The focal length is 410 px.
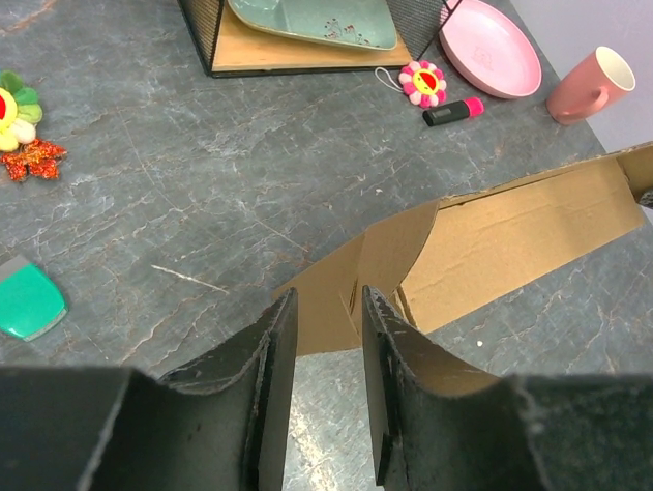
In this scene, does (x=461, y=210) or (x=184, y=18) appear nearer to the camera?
(x=461, y=210)

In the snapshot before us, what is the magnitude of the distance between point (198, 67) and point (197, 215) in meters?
0.177

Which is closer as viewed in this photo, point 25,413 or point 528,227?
point 25,413

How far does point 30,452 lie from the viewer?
3.1 centimetres

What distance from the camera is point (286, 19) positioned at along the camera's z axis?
472 mm

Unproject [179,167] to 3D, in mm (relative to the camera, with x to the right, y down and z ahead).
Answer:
(-139, -74, 386)

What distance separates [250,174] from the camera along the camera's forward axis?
41.2 cm

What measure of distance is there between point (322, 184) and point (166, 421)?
0.405 metres

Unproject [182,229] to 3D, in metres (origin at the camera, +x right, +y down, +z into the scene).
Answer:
(-0.129, -0.014, 0.365)

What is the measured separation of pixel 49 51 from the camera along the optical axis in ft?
1.247

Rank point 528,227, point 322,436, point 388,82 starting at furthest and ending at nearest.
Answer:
point 388,82 → point 322,436 → point 528,227

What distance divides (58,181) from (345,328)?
0.273 m

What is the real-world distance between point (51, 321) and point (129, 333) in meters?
0.053

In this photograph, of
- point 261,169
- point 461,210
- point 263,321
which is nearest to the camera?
point 263,321

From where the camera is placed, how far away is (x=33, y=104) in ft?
1.098

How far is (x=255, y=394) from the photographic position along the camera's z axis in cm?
7.3

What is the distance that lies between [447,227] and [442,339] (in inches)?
8.99

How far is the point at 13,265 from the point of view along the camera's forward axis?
288 mm

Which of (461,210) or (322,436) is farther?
(322,436)

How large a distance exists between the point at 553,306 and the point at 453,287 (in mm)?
360

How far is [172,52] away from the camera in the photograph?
432 millimetres

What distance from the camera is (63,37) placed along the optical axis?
0.391 m

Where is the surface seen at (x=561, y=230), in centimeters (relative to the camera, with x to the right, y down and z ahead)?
(16.1, -1.0, 27.3)
